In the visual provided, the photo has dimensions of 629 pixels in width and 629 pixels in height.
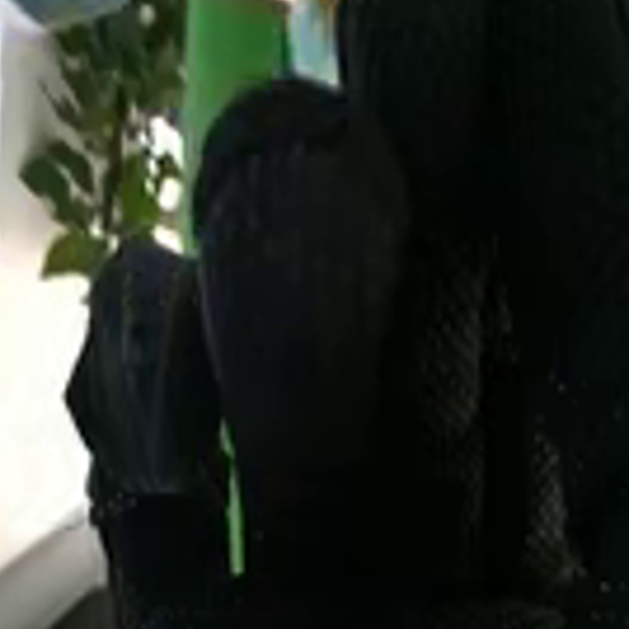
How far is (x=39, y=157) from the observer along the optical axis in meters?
2.659

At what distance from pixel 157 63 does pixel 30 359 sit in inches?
43.30

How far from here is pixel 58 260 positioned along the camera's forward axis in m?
2.738

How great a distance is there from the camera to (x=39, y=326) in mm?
2875

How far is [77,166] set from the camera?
2664 mm

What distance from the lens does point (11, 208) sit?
8.643 ft

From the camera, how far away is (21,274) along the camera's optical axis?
8.960ft

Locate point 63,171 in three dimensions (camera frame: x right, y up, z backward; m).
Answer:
(-1.220, 0.395, -2.667)

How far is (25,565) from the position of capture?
3026mm

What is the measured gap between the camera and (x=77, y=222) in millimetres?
2717

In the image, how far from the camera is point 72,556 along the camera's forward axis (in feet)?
10.987

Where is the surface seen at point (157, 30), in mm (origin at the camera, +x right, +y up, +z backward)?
(-770, 789, -2659)

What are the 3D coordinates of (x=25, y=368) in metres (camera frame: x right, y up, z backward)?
(-1.486, -0.156, -2.843)
